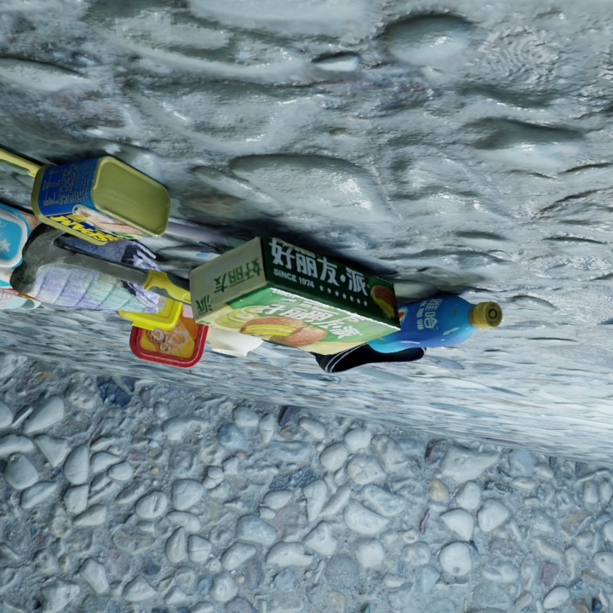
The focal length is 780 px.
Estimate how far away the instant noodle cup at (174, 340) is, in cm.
124.8
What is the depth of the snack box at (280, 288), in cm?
87.8
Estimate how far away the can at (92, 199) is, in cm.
73.0
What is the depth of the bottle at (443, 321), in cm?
96.4
